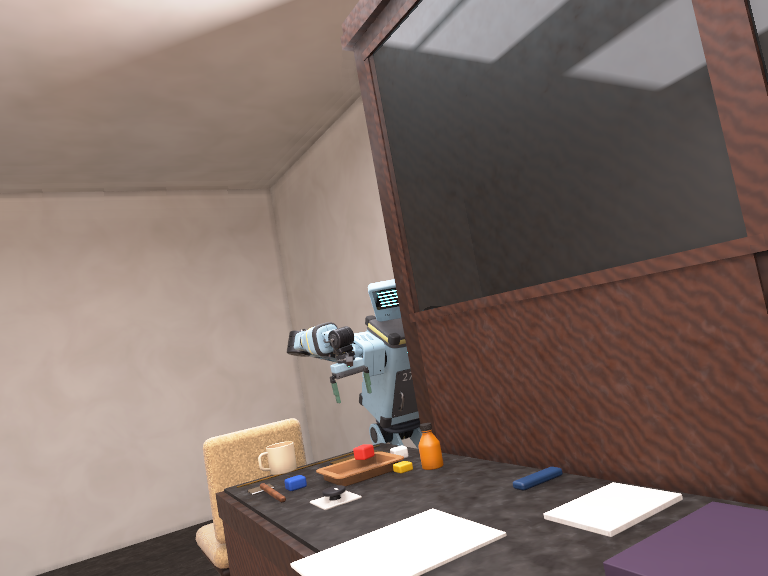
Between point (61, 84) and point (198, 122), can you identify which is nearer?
point (61, 84)

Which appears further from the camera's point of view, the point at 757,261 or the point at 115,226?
the point at 115,226

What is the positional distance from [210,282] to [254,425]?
126.4 cm

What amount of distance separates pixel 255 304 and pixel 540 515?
3.955 m

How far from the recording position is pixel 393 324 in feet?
8.037

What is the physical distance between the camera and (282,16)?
249.6 centimetres

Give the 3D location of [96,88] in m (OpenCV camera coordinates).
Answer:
(-1.483, -1.029, 2.822)

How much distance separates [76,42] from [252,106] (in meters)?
1.070

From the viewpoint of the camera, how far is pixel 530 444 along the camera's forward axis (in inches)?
58.93

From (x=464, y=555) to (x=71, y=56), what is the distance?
2.687m

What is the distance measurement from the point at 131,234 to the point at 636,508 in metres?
4.265

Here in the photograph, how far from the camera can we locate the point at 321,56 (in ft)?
9.513

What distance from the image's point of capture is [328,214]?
13.223 ft

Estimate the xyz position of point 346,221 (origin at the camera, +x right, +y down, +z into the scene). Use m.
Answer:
(-0.260, -0.461, 3.797)

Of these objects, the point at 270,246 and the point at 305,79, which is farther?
the point at 270,246

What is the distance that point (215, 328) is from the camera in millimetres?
4590

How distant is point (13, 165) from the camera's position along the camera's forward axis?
3.566 m

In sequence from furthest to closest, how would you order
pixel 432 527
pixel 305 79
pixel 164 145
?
pixel 164 145 > pixel 305 79 > pixel 432 527

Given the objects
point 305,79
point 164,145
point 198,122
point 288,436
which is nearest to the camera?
point 288,436

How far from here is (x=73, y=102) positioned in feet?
9.578

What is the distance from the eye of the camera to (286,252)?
4.844m

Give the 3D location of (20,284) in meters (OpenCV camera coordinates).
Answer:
(-2.633, -0.025, 3.964)

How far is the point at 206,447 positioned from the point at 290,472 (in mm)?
374
